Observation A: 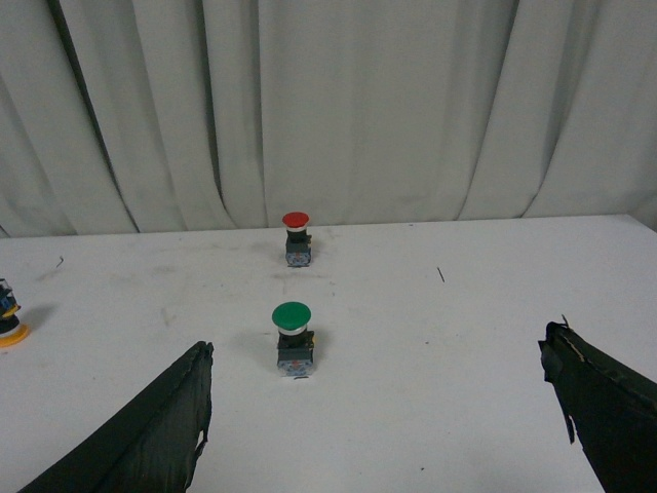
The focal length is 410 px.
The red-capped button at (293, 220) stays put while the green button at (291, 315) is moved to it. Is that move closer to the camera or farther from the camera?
farther
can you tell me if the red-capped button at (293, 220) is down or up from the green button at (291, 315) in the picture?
up
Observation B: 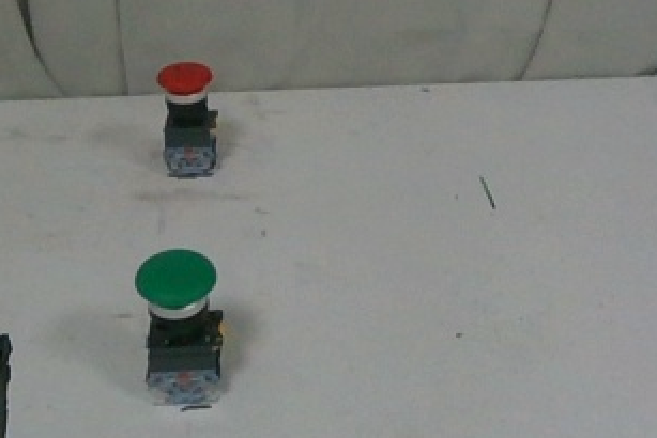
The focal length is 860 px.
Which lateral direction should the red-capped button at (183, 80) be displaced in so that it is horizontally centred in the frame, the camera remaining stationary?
right
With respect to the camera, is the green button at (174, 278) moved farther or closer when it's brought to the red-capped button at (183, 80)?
farther
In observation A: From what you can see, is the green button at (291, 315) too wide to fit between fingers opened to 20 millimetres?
yes
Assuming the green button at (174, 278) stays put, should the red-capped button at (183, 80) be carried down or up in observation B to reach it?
down
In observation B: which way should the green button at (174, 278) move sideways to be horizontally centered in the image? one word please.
right
